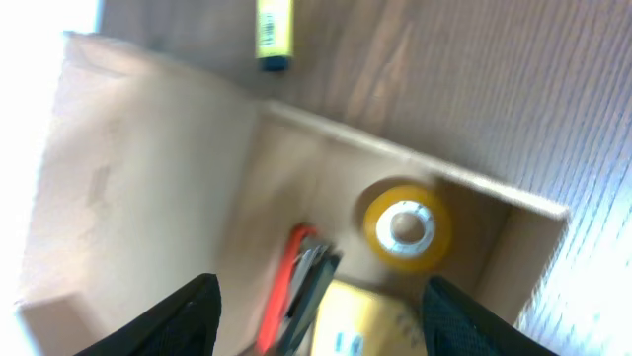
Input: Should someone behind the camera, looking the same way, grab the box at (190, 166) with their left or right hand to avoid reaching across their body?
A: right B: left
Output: B
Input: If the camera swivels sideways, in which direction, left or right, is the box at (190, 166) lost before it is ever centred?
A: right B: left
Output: A
